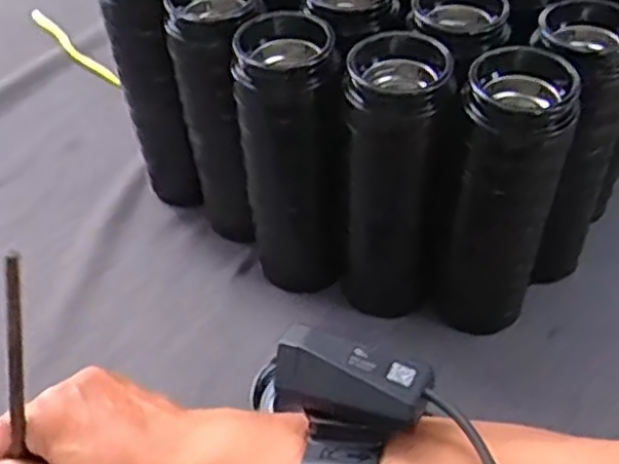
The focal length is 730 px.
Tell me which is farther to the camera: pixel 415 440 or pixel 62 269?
pixel 62 269

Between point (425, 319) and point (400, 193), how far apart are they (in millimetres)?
116

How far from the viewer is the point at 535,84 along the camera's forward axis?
1.402 ft

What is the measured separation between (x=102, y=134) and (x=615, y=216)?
1.470ft

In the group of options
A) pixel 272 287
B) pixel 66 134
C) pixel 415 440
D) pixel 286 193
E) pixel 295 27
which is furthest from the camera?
pixel 66 134

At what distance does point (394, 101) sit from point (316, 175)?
9.0 cm

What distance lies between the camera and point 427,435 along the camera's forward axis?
333 millimetres

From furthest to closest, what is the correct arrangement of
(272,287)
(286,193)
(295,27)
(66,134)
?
1. (66,134)
2. (272,287)
3. (286,193)
4. (295,27)

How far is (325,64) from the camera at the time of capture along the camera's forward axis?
0.453 m

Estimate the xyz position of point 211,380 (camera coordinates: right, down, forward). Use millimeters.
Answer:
(-69, 106, 525)

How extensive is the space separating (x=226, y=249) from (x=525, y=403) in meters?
0.259

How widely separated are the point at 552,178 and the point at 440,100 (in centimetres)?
8.3

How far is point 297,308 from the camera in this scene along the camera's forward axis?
1.830 ft

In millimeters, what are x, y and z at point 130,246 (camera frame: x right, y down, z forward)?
(-143, 12, 598)

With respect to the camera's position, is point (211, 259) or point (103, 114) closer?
point (211, 259)

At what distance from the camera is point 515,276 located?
1.676ft

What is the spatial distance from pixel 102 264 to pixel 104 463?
0.858 ft

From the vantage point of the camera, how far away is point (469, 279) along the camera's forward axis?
0.506 meters

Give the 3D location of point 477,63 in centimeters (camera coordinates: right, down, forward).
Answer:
(9.5, -9.5, 40.6)

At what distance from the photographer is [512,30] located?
45.5cm

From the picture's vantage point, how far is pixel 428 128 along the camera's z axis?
0.436 m

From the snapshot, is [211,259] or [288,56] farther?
[211,259]

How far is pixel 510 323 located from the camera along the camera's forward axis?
53.2cm
